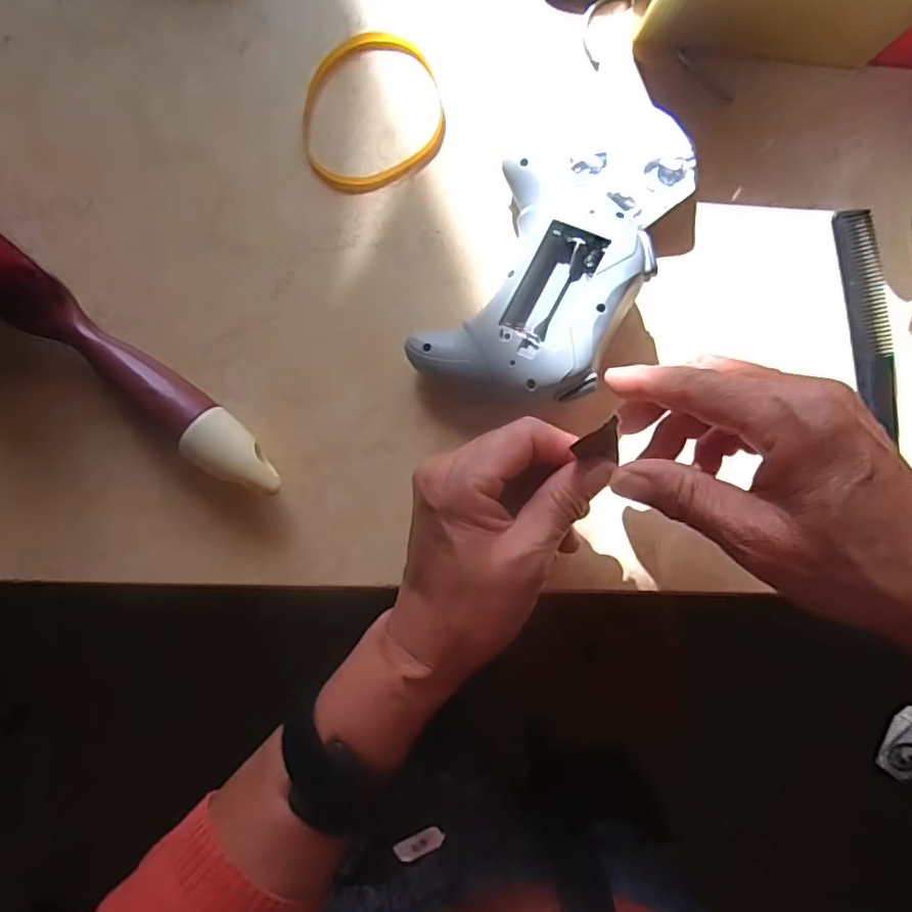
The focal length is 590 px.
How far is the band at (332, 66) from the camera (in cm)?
33.0
